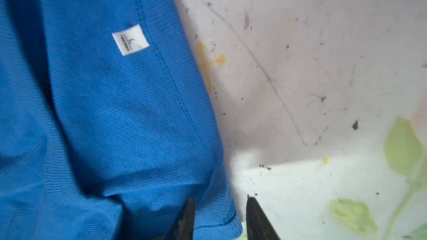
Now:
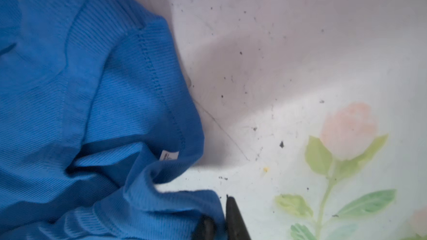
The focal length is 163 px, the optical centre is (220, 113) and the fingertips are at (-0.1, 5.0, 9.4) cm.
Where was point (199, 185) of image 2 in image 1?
[232, 173]
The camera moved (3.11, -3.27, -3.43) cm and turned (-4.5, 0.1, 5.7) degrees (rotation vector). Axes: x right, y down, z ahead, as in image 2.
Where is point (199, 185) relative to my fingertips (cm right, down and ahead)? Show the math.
Match in image 1: (232, 173)
Lens distortion: small
Corrected for the turn = (232, 173) rotated by (4.5, -0.1, -5.7) degrees = (237, 157)
Parallax in x = 237 - 199 = 38 px
Pixels from centre = 237 - 220 = 17 px
Depth = (focal length * move right - pixels from centre * move ahead) / parallax = (163 * 3.11 - 17 * (-3.43)) / 38 = (506.93 - (-58.31)) / 38 = 565.24 / 38 = 14.9 cm
Right of the camera ≈ -1.9 cm
Down from the camera ≈ 6.1 cm
From the fingertips = (right, down, depth) - fingertips = (-1.9, 6.1, 14.9) - (-0.1, 5.0, 9.4) = (-1.8, 1.1, 5.5) cm
Would the fingertips close on that exact spot? no
